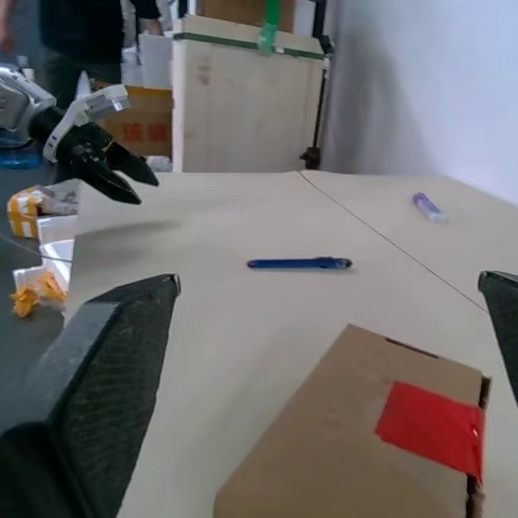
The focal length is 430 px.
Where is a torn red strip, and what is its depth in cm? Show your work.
Pixel: (440, 428)
Edges: (384, 407), (482, 446)
Apparent size = sqrt((482 - 384)^2 + (446 - 407)^2) = 105 px
Physical size: about 4.9 cm
Depth = focal length * physical size / apparent size = 430 * 4.9 / 105 = 20.1 cm
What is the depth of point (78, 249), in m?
0.469
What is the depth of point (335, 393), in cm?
22.8
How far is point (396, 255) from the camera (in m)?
0.547
